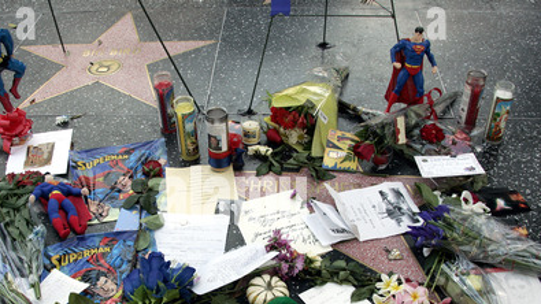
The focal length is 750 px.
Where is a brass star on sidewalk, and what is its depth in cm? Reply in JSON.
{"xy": [107, 62], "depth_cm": 253.3}
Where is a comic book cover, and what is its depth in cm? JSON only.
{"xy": [112, 174], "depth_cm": 205.2}
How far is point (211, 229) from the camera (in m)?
1.882
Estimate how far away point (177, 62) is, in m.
2.505
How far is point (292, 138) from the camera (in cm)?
207.6
